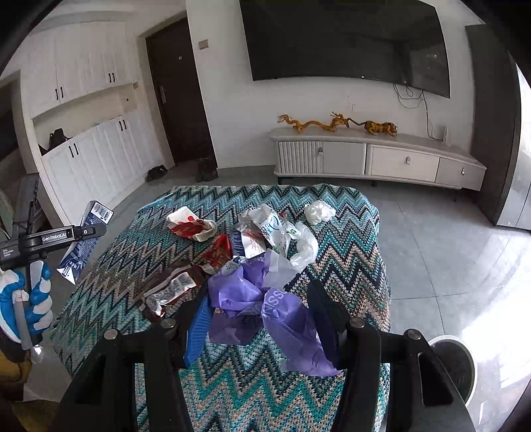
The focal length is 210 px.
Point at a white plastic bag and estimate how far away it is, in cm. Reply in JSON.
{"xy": [316, 212], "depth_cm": 36.7}
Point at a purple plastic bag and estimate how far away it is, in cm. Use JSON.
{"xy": [288, 321], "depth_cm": 9.8}
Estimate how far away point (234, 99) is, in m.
1.351
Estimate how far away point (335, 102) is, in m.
1.181
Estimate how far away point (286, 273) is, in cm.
12.0
